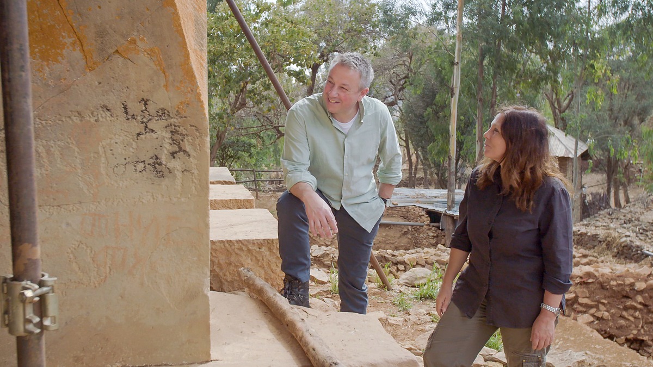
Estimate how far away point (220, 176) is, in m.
6.58
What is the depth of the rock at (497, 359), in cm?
387.3
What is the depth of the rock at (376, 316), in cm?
438.3
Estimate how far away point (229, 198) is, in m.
4.80
